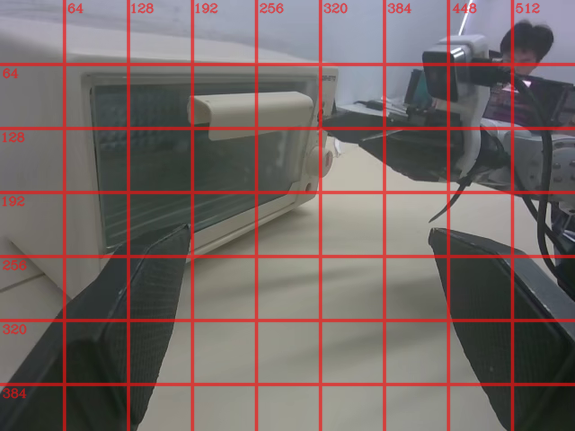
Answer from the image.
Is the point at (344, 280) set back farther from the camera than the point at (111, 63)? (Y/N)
Y
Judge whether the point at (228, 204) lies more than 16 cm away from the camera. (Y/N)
Y
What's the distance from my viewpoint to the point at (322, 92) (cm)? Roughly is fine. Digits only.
36
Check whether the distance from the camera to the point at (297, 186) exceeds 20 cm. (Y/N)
Y
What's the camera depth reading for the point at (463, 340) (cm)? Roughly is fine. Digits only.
8
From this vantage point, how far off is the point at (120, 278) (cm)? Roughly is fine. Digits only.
7
